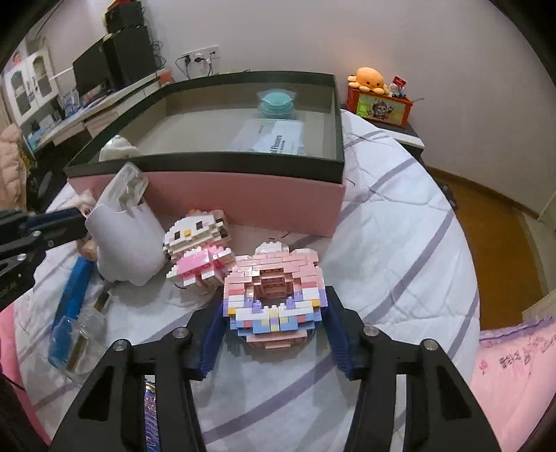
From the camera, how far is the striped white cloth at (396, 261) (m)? 0.124 m
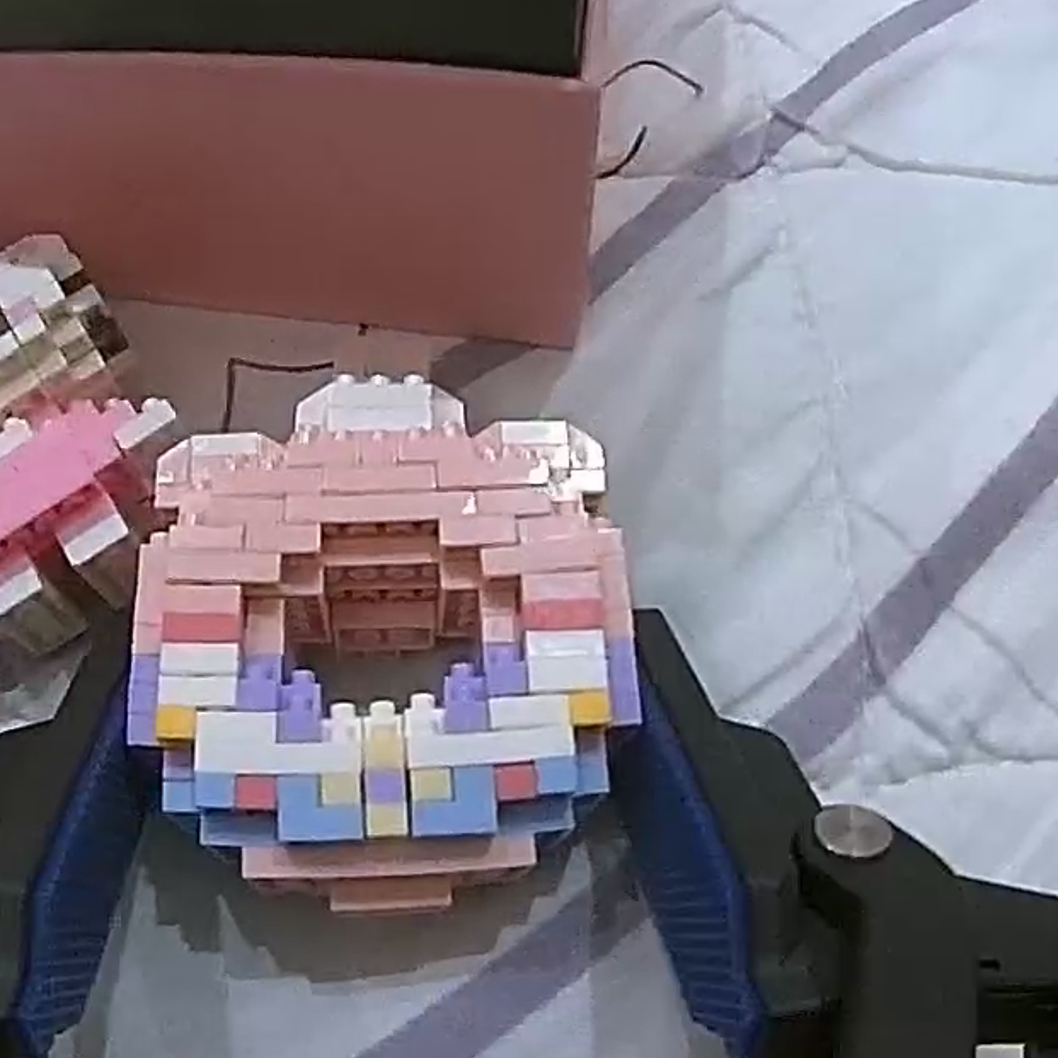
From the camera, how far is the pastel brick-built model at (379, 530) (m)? 0.104 m
